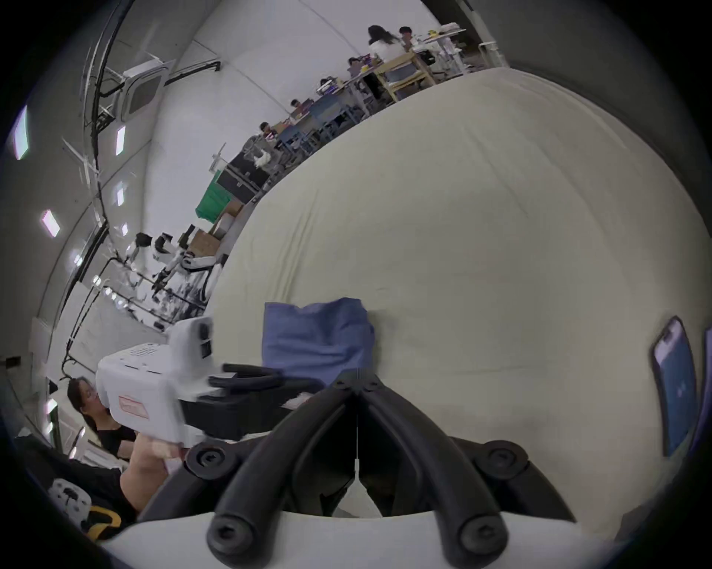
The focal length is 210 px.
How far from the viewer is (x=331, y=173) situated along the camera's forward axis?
74.1 cm

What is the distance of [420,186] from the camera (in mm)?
386

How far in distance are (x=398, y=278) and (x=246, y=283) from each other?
0.662 meters

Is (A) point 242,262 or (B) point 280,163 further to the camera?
(B) point 280,163

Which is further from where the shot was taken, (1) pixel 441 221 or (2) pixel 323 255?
(2) pixel 323 255

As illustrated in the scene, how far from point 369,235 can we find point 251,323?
0.429 m

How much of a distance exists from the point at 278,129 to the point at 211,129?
4016 mm

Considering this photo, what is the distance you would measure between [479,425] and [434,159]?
1.612 ft

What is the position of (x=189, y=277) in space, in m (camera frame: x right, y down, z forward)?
(-2.815, -0.126, 2.850)

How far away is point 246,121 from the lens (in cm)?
457.5

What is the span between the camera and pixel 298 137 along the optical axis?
2892 millimetres

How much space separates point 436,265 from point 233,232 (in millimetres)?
6602

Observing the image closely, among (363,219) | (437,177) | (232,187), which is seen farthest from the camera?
(232,187)

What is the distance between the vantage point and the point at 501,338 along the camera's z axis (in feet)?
0.626

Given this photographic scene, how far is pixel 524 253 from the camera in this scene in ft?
0.684

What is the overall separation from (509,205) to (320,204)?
54.0 centimetres

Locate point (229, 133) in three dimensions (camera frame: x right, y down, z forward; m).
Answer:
(-4.121, -4.954, 4.879)

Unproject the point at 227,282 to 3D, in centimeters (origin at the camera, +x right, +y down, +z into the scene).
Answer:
(-67.7, -1.4, 98.7)

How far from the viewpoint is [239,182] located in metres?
4.428

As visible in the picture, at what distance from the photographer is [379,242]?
1.258 feet

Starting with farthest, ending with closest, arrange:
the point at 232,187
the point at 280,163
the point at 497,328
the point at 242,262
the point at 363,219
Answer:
the point at 232,187 → the point at 280,163 → the point at 242,262 → the point at 363,219 → the point at 497,328

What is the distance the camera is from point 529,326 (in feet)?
0.571

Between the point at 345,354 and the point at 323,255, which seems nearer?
the point at 345,354
